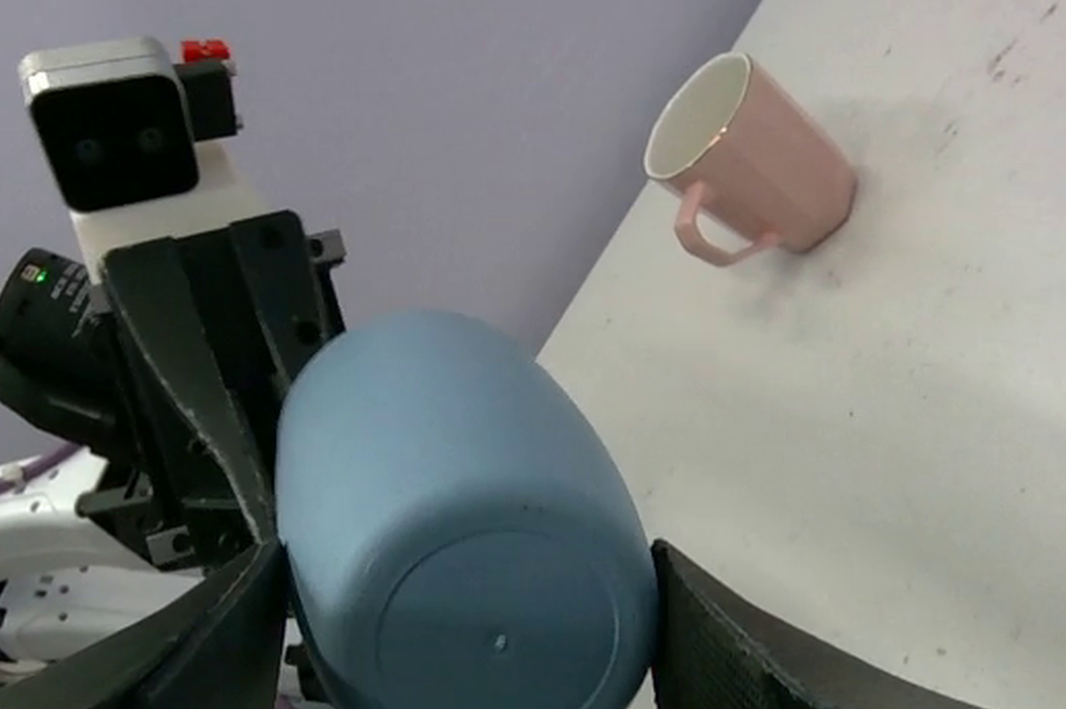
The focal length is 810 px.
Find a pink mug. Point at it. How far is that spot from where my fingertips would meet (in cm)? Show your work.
Where the fingertips would meet: pixel (462, 539), depth ≈ 14.9 cm
Pink mug: pixel (745, 155), depth ≈ 44.8 cm
Ahead = object depth − fingertip depth = 44.8 − 14.9 = 29.9 cm
Right of the fingertips ≈ 15.4 cm
Down from the fingertips ≈ -17.7 cm
Total distance = √(ahead² + right² + down²) = √(29.9² + 15.4² + (-17.7)²) = 38.0 cm
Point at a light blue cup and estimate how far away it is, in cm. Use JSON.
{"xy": [460, 530], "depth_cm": 11.3}
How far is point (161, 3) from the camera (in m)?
0.620
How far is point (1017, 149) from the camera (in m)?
0.409
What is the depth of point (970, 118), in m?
0.443
